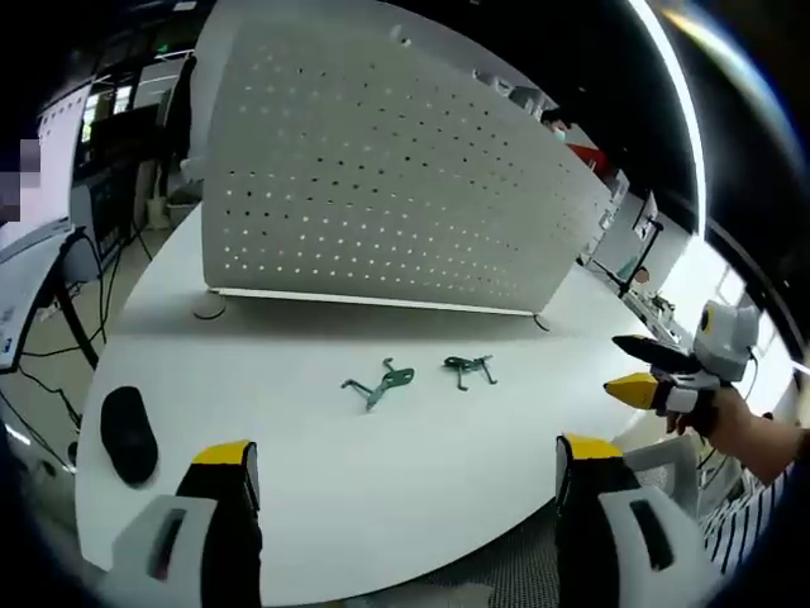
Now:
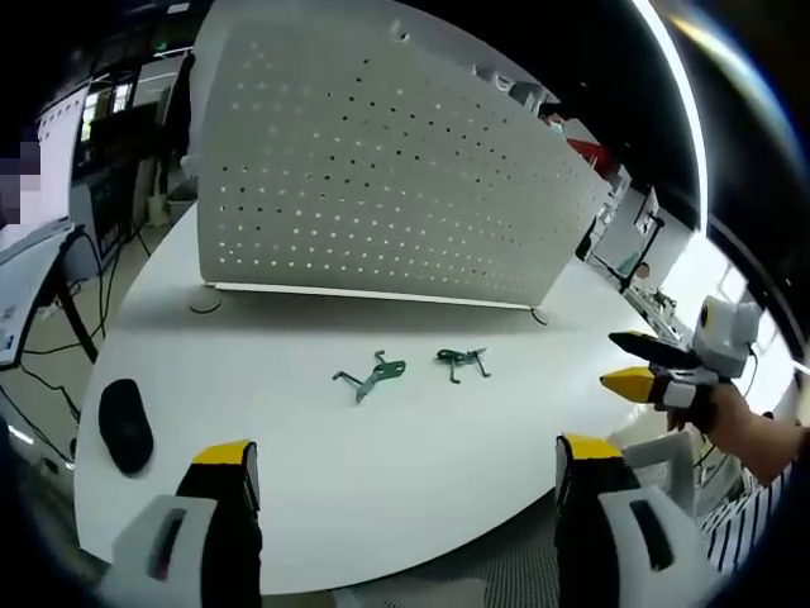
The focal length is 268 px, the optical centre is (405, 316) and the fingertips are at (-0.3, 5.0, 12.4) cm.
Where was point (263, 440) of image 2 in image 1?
[267, 445]
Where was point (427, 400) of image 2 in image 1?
[434, 408]
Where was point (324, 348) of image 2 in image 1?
[332, 356]
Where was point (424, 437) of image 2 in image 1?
[433, 445]
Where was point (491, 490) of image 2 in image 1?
[497, 498]
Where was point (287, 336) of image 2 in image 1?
[294, 343]
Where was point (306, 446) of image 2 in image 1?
[315, 454]
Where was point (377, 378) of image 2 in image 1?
[387, 386]
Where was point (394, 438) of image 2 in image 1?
[403, 446]
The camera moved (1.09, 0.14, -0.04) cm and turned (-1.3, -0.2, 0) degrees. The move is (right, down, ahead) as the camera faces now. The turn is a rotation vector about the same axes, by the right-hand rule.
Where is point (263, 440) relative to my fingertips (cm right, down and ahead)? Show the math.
In image 1: (267, 445)
Lens distortion: too large to triangulate
Estimated depth: about 21.0 cm
Right of the camera: about -13.6 cm
Down from the camera: about 11.8 cm
From the fingertips = (right, down, depth) - fingertips = (-13.6, 11.8, 21.0) - (-0.3, 5.0, 12.4) = (-13.3, 6.8, 8.6) cm
Between the fingers? no
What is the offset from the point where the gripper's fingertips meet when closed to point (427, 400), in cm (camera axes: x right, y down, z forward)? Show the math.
In image 1: (434, 408)
Lens distortion: small
Corrected for the turn = (434, 408) rotated by (1.3, 0.2, 0) degrees = (435, 401)
Disparity in x = 435 - 427 = 8 px, too small to triangulate
Estimated depth: about 31.7 cm
Right of the camera: about 2.6 cm
Down from the camera: about 10.3 cm
From the fingertips = (right, down, depth) - fingertips = (2.6, 10.3, 31.7) - (-0.3, 5.0, 12.4) = (2.9, 5.3, 19.3) cm
Between the fingers? no
